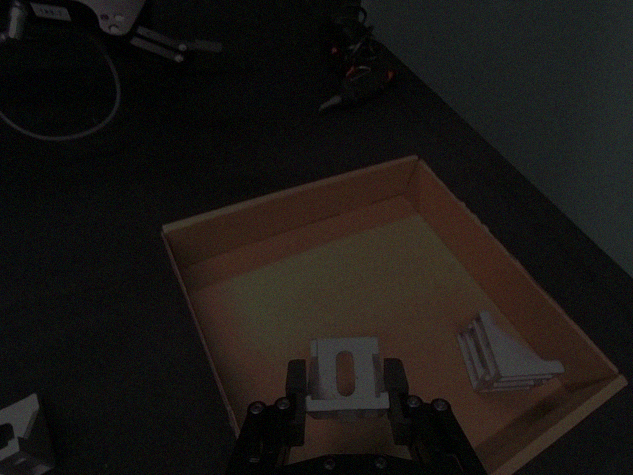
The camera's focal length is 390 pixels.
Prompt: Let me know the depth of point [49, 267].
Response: 251 mm

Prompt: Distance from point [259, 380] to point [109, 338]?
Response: 92 mm

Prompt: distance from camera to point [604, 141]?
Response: 552 mm

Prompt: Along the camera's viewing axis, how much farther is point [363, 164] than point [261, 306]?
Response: 105 mm

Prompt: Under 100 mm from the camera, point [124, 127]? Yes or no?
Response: no

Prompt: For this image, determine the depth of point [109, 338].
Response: 228 mm

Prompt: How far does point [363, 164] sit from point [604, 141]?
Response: 423 mm

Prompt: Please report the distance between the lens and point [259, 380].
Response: 226 mm

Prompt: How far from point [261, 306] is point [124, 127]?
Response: 214 mm

